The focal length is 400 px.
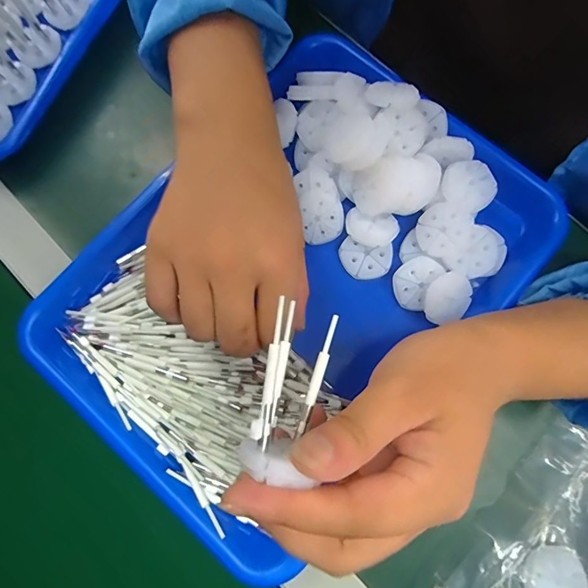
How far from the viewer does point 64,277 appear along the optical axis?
286mm

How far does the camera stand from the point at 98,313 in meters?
0.287

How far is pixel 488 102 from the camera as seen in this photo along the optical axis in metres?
0.315

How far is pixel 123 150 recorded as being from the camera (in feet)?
1.102

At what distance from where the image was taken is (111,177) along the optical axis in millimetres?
331

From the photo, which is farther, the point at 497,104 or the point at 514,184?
the point at 497,104

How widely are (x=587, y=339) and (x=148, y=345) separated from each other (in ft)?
0.886

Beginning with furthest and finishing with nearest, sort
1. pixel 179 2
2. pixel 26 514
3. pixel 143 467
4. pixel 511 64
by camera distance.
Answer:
pixel 26 514
pixel 511 64
pixel 143 467
pixel 179 2

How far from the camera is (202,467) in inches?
10.21

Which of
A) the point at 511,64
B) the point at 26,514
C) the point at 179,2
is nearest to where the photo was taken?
the point at 179,2

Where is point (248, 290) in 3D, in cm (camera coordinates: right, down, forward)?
(-2.5, -0.2, 22.0)

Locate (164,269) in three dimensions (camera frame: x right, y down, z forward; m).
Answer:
(-0.073, -0.014, 0.226)

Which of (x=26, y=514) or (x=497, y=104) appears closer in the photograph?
(x=497, y=104)

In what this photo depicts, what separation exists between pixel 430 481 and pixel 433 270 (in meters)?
0.161

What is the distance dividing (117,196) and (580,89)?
359 millimetres

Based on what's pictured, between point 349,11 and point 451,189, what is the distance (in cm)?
17.8

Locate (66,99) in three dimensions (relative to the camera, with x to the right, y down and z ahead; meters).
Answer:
(-0.197, -0.169, 0.351)

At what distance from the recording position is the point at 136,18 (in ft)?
0.876

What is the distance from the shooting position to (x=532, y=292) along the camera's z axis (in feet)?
0.873

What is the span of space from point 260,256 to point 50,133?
26.0cm

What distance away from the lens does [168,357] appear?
28.2 cm

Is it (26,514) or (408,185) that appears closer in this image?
(408,185)

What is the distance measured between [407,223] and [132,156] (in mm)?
230
